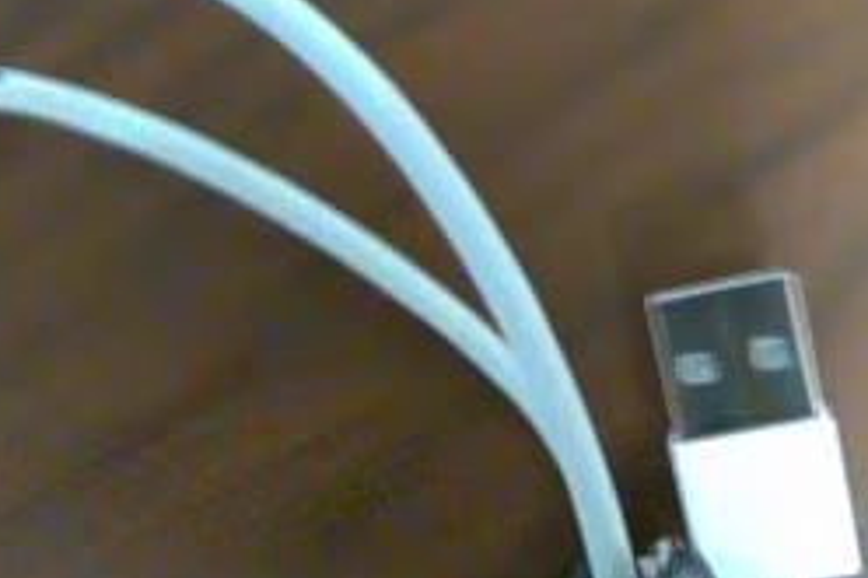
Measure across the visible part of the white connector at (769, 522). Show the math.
Actual size ≈ 1.4 cm
Edges: (690, 539), (852, 506)
Apparent size = sqrt((852 - 690)^2 + (539 - 506)^2) = 165 px
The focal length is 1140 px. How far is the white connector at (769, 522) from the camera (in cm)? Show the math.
Depth = focal length * actual size / apparent size = 1140 * 1.4 / 165 = 9.7 cm
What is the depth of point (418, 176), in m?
0.090
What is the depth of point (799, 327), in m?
0.099
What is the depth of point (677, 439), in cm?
9.7
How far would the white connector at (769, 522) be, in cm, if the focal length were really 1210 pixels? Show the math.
Depth = focal length * actual size / apparent size = 1210 * 1.4 / 165 = 10.3 cm
